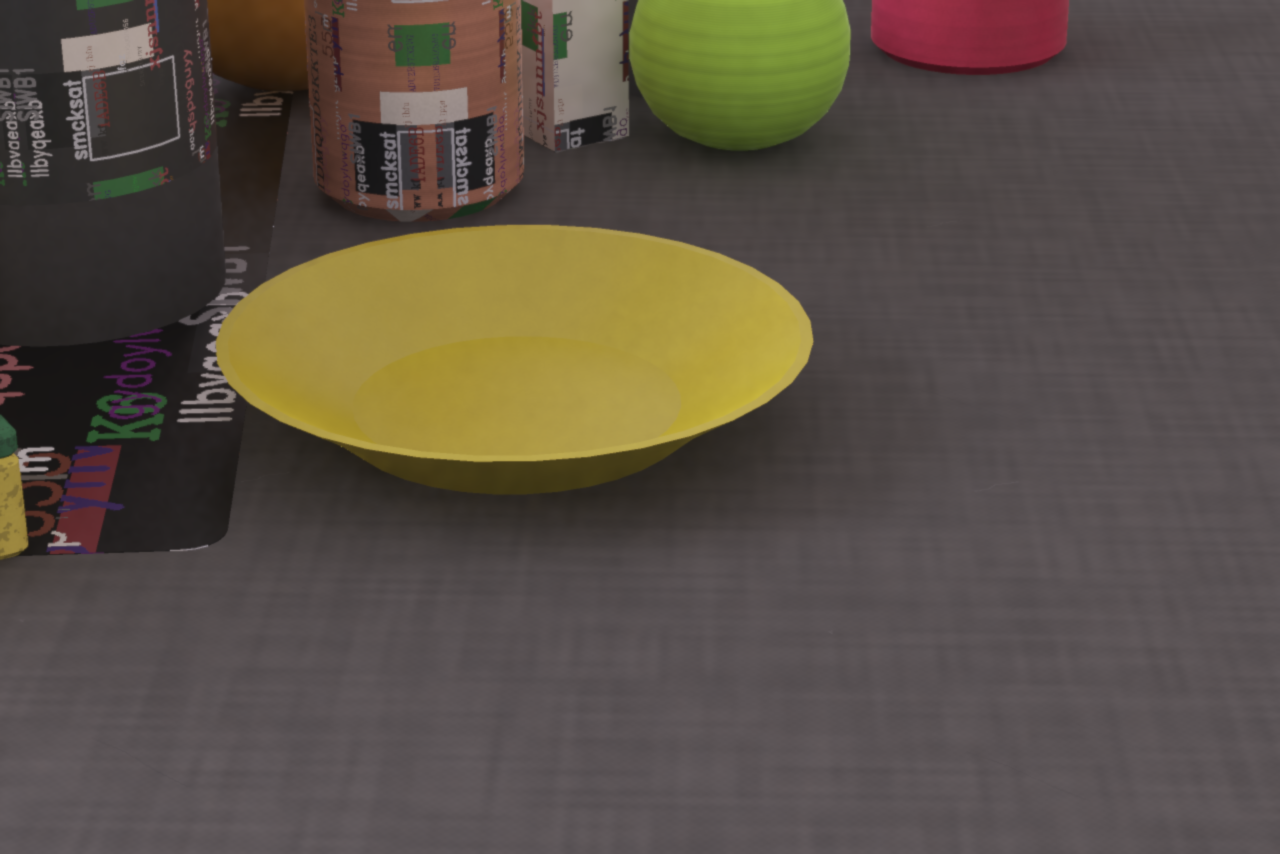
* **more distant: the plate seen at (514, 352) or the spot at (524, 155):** the spot at (524, 155)
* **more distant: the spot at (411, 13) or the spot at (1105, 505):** the spot at (411, 13)
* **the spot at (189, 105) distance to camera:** 72.0 cm
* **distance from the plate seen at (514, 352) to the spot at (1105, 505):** 16.4 cm
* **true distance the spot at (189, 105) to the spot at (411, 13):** 8.2 cm
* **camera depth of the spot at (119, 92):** 69.9 cm
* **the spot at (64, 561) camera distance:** 61.1 cm
